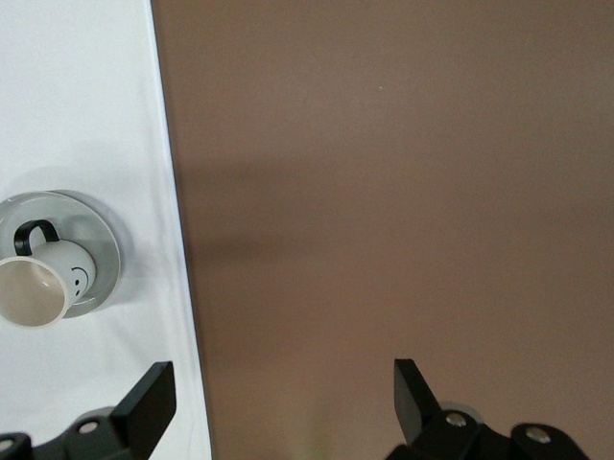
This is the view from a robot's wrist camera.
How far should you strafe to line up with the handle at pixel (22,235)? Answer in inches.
13.2 in left

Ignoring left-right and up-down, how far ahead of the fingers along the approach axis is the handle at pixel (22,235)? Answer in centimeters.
29.0 cm

